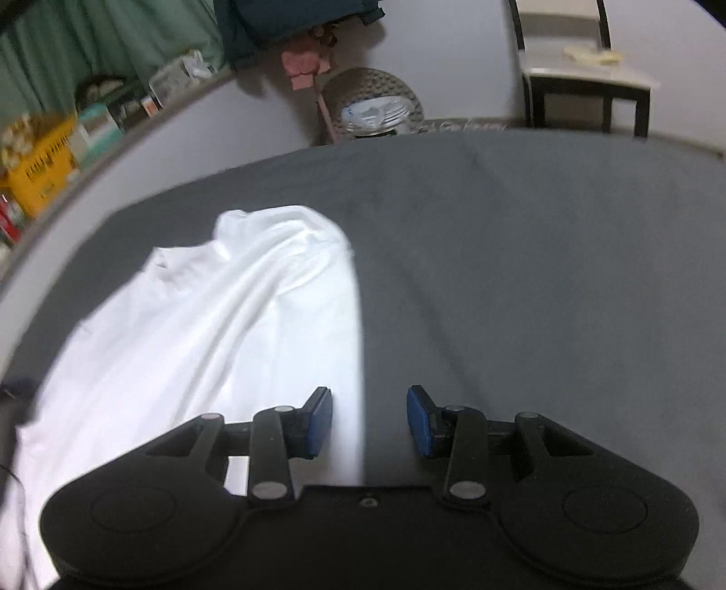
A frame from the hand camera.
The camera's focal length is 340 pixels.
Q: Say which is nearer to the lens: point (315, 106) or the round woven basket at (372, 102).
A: round woven basket at (372, 102)
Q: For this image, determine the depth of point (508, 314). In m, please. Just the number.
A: 0.193
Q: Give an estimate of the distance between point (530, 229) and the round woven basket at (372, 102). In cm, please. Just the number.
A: 123.2
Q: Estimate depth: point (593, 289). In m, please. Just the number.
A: 0.182
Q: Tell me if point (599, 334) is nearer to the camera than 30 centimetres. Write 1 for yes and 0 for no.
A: 1
